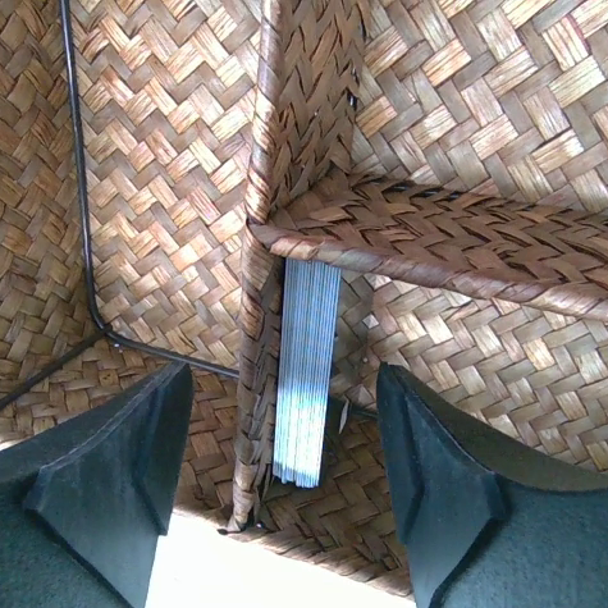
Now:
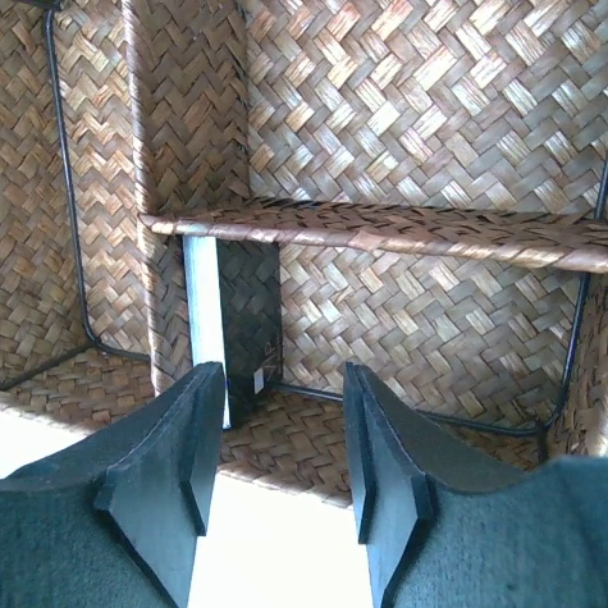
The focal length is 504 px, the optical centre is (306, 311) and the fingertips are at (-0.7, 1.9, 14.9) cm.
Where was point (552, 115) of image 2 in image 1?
out of view
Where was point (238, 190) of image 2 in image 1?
[339, 161]
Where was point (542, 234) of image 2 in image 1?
out of view
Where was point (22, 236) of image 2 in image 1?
[14, 197]
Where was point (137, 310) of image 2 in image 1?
[165, 297]
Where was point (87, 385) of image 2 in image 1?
[105, 401]
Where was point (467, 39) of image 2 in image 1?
out of view
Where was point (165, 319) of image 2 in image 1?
[258, 363]
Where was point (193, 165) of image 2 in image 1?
[308, 133]
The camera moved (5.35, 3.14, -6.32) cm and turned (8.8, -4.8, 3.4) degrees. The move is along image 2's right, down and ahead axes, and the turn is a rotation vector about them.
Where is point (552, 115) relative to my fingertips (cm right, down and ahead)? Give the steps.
Match in image 1: out of view, so can't triangulate
Depth ≈ 18.4 cm
Right of the camera ≈ 9.1 cm
Down from the camera ≈ -7.3 cm
Offset = (right, down, depth) - fingertips = (9.1, -7.3, 18.4) - (-0.7, 1.9, 14.9) = (9.8, -9.2, 3.5) cm
If I closed now, would that point be between the fingertips? no
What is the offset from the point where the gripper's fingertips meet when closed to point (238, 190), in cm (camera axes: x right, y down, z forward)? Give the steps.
Match in image 1: (339, 161)
Lens distortion: small
With the camera's turn undone = (339, 161) rotated by (-8.8, 4.8, -3.4) degrees = (373, 238)
Parallax in x = 373 - 238 = 135 px
Pixels from centre = 373 - 306 = 67 px
Depth = (focal length * move right - pixels from centre * move ahead) / parallax = (504 * 5.35 - 67 * (-6.32)) / 135 = (2696.4 - (-423.44)) / 135 = 3119.84 / 135 = 23.1 cm
Right of the camera = (x - centre x) * depth / focal length = (238 - 306) * 23.1 / 504 = -3.1 cm
Down from the camera = (y - centre y) * depth / focal length = (190 - 311) * 23.1 / 504 = -5.5 cm
Offset = (right, down, depth) - fingertips = (-3.1, -5.5, 23.1) - (-0.7, 1.9, 14.9) = (-2.4, -7.4, 8.2) cm
If I closed now, would that point be between the fingertips? no
